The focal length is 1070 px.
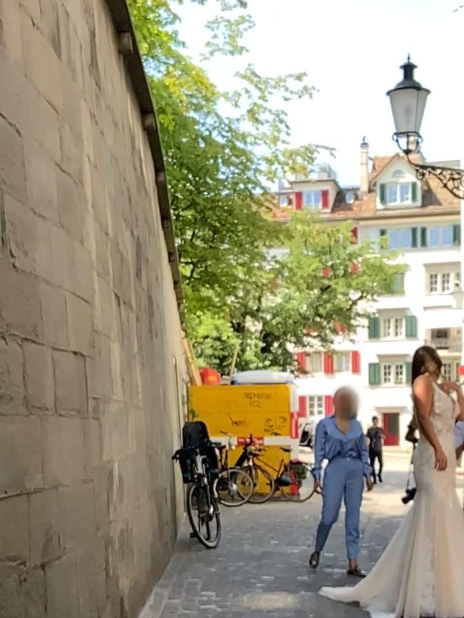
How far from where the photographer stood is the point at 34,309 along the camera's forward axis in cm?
455

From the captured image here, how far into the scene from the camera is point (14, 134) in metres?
4.52

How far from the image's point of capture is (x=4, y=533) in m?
3.84

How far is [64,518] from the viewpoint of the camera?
4.73 metres
